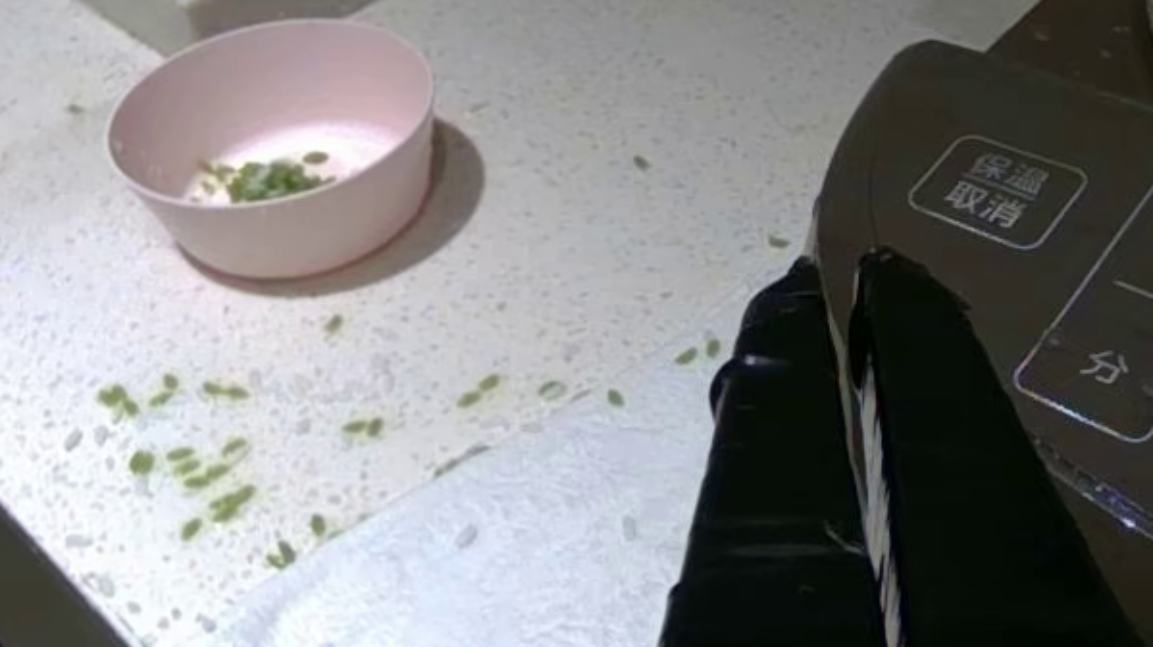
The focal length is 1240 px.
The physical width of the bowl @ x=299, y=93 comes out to 11.9 centimeters.
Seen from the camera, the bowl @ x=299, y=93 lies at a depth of 50.4 centimeters.
